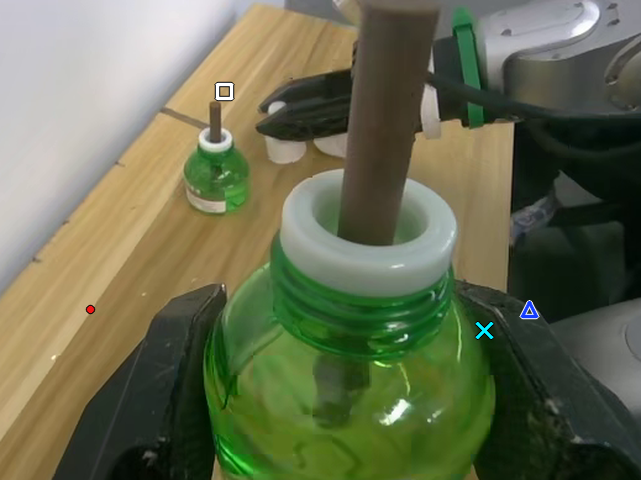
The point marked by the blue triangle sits 8 cm from the camera.
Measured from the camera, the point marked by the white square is 41 cm away.
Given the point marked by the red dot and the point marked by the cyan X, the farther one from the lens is the point marked by the red dot.
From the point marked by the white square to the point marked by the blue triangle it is 38 cm.
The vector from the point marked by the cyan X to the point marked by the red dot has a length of 27 cm.
